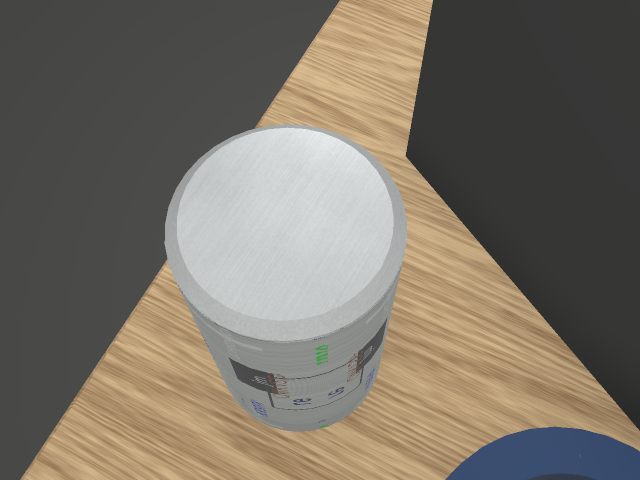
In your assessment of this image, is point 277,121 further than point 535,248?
Yes

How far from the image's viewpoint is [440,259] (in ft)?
1.056

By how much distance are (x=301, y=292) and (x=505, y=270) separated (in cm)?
15.8

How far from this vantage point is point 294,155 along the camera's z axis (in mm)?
203

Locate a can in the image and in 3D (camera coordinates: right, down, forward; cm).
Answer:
(290, 268), at (-0.8, 0.7, 18.7)

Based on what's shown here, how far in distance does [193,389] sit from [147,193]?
3.150 feet

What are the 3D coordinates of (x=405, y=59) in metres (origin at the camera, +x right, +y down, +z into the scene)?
(0.044, -0.092, 0.371)

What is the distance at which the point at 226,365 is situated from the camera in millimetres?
228

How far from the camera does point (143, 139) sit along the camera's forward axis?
1265 mm

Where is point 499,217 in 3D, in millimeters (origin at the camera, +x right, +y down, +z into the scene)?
(73, -9, 296)

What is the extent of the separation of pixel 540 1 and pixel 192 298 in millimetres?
128

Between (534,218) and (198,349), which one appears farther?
(198,349)

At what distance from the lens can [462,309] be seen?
31.1 centimetres

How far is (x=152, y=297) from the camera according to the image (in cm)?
31.5

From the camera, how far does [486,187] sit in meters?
0.293

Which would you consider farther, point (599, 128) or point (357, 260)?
point (599, 128)

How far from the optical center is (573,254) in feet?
0.861

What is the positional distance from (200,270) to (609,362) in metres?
0.175
